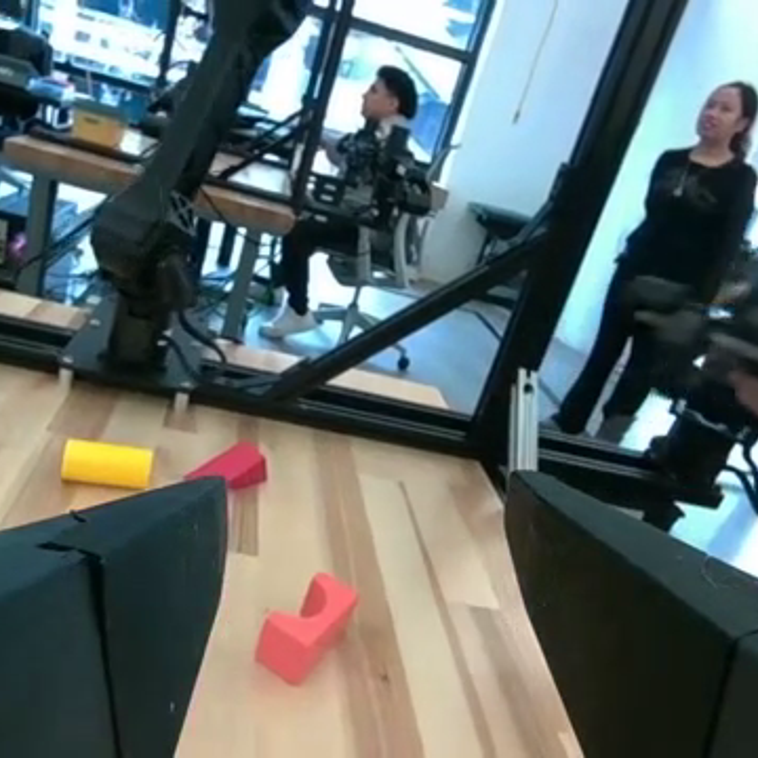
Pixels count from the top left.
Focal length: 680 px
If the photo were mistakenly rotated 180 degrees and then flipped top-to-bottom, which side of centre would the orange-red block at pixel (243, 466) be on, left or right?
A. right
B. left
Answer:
A
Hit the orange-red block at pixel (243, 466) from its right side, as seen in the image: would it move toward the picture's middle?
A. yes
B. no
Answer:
B
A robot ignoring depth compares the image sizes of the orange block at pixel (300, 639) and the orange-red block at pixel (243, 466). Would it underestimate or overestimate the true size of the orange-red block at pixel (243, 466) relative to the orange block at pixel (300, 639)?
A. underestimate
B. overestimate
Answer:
A
